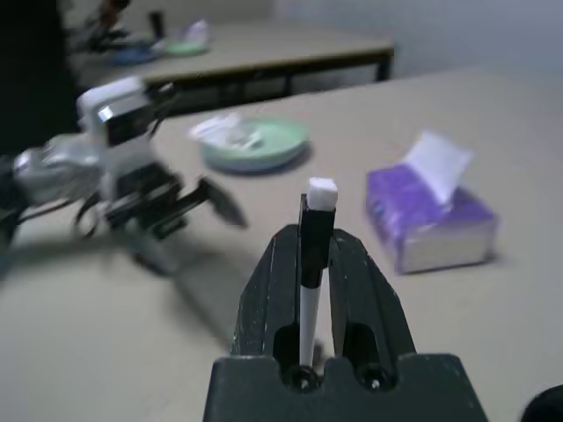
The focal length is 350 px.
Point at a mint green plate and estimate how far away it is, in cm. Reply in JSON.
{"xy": [174, 48], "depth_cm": 138.0}
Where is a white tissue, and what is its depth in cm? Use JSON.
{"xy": [441, 162], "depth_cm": 37.5}
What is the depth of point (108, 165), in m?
0.292
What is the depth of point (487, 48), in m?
1.485
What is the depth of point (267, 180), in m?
0.526
